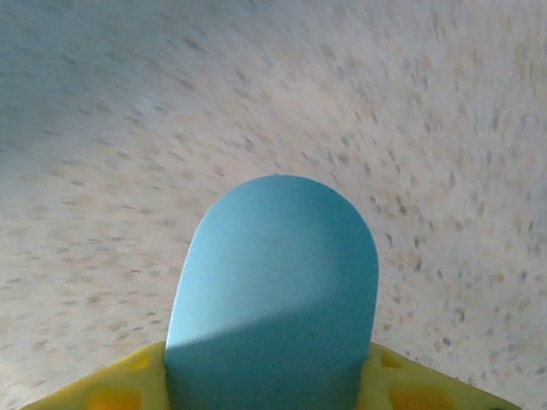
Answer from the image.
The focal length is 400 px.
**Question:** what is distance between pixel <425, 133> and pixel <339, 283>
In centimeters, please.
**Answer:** 10.0

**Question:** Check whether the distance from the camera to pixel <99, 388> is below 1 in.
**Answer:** No.

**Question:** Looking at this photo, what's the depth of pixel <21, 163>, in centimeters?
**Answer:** 15.6

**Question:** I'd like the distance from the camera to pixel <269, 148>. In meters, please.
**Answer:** 0.155

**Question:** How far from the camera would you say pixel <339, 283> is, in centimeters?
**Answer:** 7.8

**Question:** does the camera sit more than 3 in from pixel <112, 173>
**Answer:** Yes.

